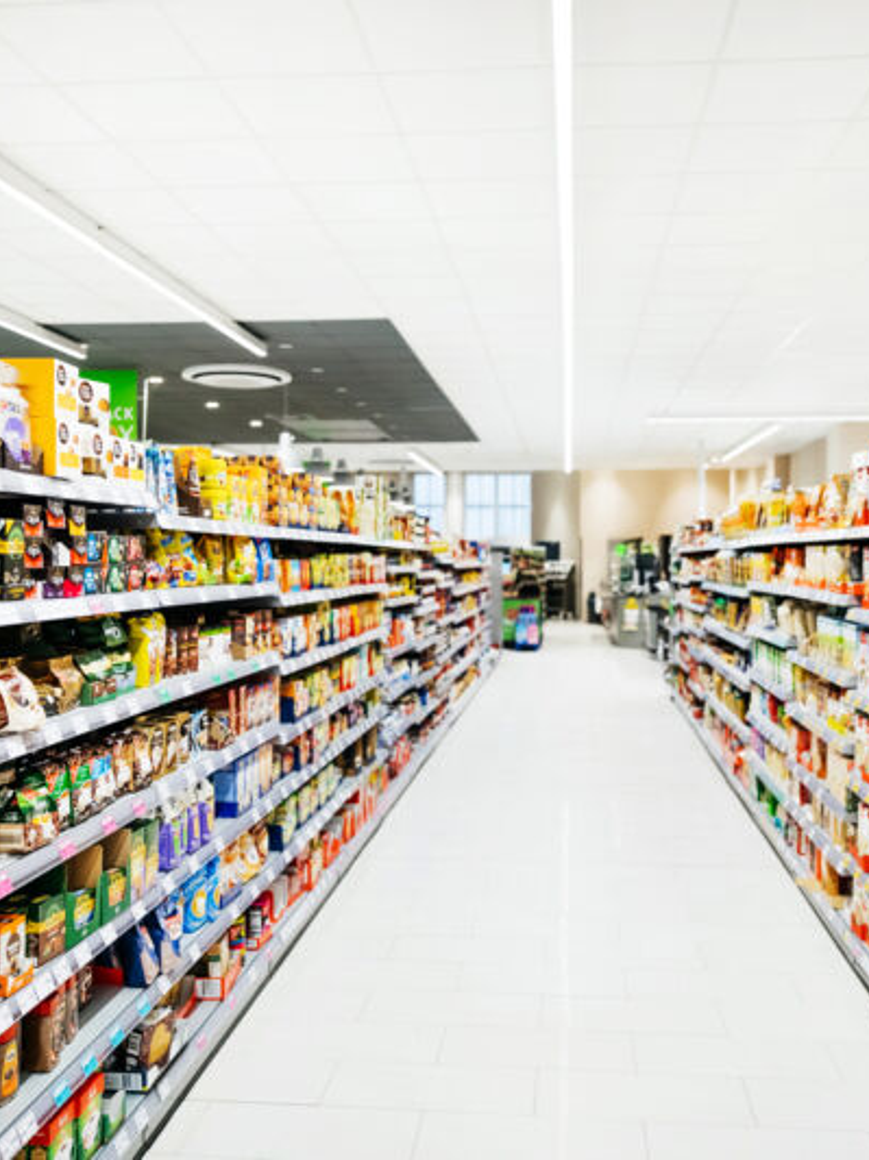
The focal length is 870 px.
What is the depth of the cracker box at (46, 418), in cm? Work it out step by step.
Opposite edges: (45, 358), (46, 475)
Actual size: about 30.2 cm
Size in the image = sqrt((46 - 45)^2 + (475 - 358)^2) = 117 px
Depth = focal length * actual size / size in the image = 870 * 30.2 / 117 = 224.6 cm
